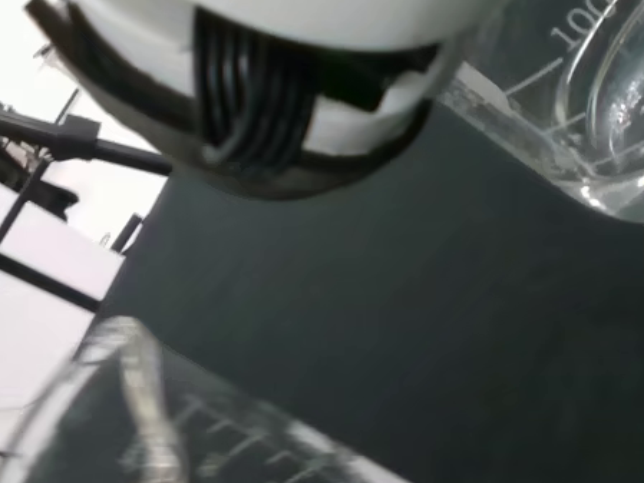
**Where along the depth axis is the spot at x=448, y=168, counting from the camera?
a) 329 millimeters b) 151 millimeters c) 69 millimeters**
a)

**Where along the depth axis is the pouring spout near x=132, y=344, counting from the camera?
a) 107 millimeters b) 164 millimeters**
b)

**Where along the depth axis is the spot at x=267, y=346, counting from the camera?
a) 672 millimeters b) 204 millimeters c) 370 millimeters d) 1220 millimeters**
c)

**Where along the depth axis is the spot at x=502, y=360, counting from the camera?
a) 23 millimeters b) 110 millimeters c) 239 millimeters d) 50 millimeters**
c)

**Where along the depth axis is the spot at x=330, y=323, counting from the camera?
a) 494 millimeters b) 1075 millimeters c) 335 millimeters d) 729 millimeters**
c)

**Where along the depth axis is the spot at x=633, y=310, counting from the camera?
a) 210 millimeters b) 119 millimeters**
a)

